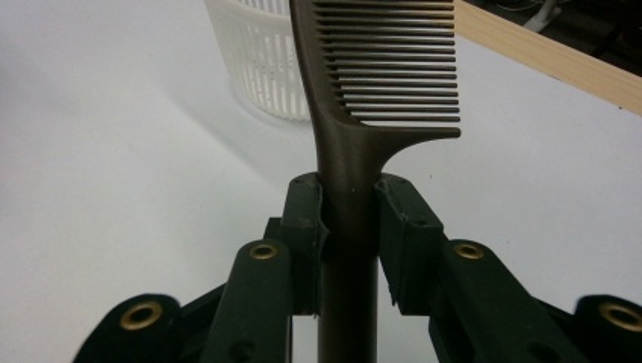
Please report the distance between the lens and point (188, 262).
20.7 cm.
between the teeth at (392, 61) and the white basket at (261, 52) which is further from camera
The white basket.
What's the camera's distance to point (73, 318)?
18.8 cm.
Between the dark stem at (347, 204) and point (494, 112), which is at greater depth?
Point (494, 112).
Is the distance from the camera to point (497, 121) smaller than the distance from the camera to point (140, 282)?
No.
